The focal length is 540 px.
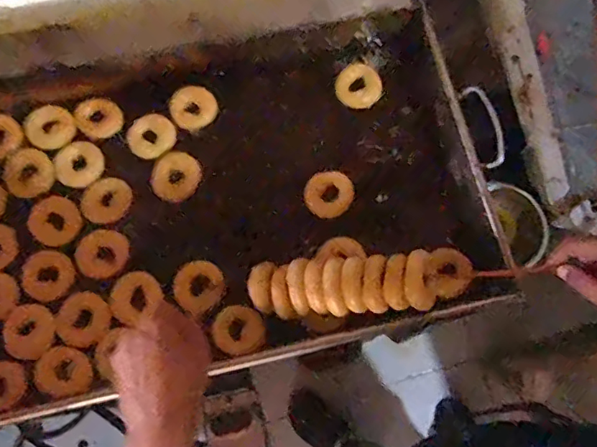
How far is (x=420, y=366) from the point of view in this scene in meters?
1.573

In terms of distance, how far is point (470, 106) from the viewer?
776 mm

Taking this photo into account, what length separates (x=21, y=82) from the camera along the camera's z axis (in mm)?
854

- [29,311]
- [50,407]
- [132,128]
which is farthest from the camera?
[132,128]

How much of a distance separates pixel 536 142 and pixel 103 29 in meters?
0.677

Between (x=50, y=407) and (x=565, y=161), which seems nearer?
(x=50, y=407)

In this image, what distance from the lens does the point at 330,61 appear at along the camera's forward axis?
87.9 cm

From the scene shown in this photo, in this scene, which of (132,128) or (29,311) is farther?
(132,128)

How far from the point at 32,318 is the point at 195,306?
22.9cm

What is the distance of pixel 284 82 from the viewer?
88.9 centimetres

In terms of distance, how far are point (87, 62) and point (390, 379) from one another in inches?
45.84

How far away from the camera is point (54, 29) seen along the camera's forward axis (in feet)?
2.702

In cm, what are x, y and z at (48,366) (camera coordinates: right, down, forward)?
(-34.5, 19.7, 75.6)

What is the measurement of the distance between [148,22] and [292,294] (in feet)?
1.562

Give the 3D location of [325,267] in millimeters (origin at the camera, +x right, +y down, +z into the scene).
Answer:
(36, 57, 702)

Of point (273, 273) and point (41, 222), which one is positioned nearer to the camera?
point (273, 273)

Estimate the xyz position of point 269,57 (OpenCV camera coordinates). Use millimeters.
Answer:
(-46, -273, 876)

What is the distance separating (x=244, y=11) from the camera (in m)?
0.848

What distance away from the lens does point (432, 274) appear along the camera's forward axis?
2.202 ft

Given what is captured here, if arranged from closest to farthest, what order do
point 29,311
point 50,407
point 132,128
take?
point 50,407 < point 29,311 < point 132,128

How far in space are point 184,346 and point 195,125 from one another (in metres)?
0.352

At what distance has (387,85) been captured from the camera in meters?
0.884

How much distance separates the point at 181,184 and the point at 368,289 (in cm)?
34.2
